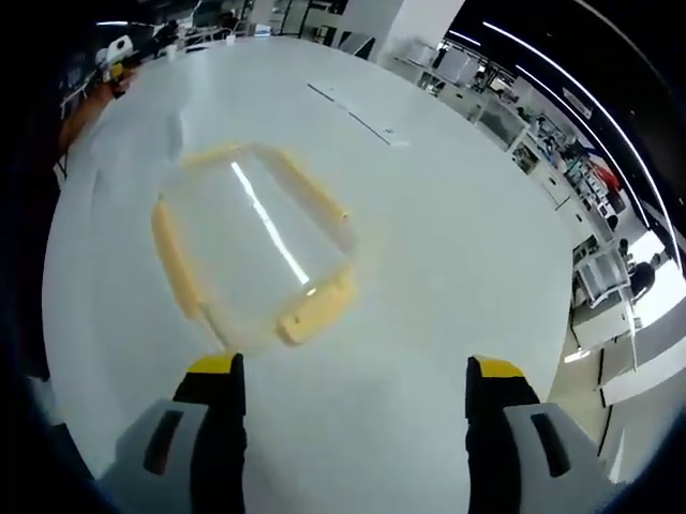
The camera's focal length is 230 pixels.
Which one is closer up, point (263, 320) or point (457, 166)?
That's point (263, 320).
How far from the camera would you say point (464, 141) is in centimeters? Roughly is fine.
Close to 51 cm.
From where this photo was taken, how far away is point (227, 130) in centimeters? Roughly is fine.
About 26 cm from the camera.
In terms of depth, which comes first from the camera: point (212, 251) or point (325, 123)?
Point (212, 251) is closer.
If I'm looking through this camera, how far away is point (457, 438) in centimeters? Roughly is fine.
Depth: 15 cm.
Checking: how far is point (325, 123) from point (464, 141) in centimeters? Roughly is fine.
The distance is about 40 cm.
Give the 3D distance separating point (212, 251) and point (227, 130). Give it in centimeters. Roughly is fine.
About 21 cm, straight-line.
